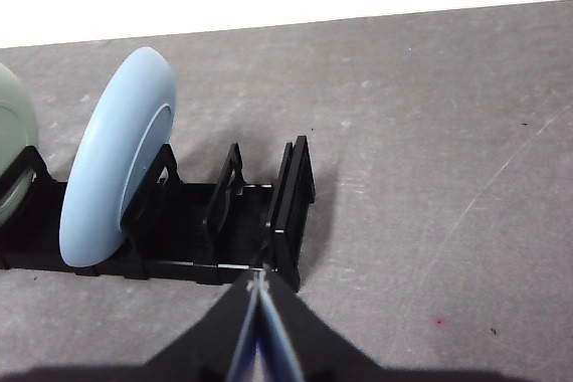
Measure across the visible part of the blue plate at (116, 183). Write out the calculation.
Physical size ≈ 18.0 cm
Edges: (69, 264), (161, 57)
Size in the image = √((161 - 69)² + (264 - 57)²) = 227 px
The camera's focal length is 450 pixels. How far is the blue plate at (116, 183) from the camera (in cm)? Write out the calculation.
Distance from the camera = focal length × physical size / size in the image = 450 × 18.0 / 227 = 35.7 cm
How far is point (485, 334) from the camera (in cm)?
33.1
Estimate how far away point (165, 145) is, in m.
0.444
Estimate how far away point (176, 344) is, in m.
0.086
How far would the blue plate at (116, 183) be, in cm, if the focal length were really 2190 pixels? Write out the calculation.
Distance from the camera = focal length × physical size / size in the image = 2190 × 18.0 / 227 = 173.7 cm
